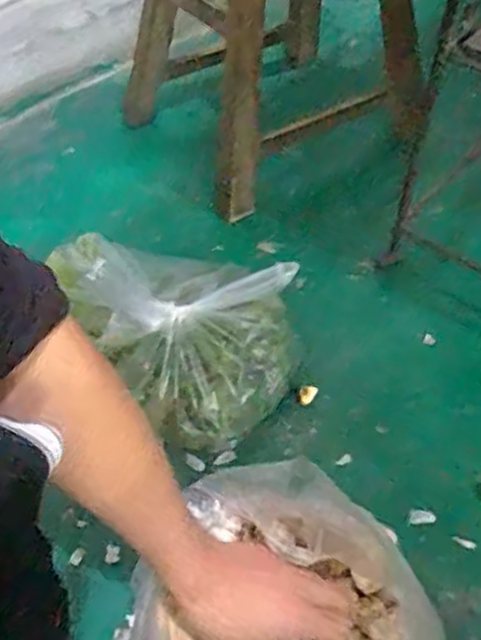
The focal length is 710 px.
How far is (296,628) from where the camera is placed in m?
0.512

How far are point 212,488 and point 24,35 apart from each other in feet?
2.893

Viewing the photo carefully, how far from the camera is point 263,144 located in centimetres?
100.0

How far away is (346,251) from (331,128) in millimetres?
207

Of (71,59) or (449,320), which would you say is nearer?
(449,320)

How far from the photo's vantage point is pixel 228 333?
0.691 meters

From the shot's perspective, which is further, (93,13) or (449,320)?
(93,13)

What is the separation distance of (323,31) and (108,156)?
409 mm

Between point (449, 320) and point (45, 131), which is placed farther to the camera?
point (45, 131)

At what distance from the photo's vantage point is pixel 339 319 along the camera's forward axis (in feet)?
2.708

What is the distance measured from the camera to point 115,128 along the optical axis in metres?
1.106

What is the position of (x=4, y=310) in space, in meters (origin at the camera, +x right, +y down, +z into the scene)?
(-0.118, -0.005, 0.353)

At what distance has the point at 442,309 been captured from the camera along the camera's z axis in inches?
33.05

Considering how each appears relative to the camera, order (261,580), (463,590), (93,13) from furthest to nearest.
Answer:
(93,13)
(463,590)
(261,580)

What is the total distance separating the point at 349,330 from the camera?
81.7 centimetres

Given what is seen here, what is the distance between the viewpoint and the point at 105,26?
46.26 inches

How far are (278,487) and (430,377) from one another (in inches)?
11.60

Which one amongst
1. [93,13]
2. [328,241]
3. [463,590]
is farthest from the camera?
[93,13]

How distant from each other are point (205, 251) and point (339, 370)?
0.832 ft

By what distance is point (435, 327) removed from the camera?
82.5 centimetres

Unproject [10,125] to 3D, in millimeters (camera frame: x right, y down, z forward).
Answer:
(-355, -300, 1068)

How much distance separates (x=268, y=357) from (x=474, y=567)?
0.846 feet

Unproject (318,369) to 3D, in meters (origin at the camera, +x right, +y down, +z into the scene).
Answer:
(0.083, 0.052, 0.780)
